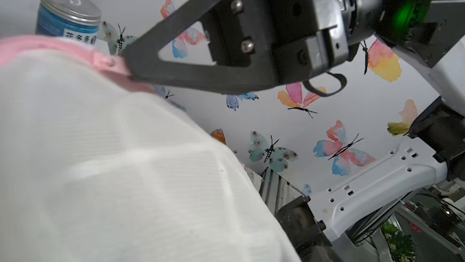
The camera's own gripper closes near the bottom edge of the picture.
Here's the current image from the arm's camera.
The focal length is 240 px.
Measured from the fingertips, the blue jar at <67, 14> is 309 mm away.
